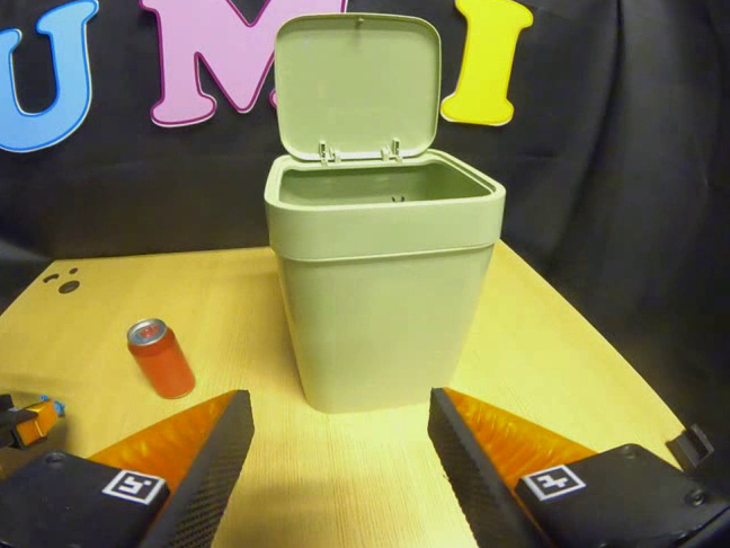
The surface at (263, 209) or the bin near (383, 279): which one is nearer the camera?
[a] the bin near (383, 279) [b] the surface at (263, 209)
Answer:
a
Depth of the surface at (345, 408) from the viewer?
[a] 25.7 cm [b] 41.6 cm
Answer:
b
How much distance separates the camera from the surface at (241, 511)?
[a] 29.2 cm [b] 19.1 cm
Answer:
a
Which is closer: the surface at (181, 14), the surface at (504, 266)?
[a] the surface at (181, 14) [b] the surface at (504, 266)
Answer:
a
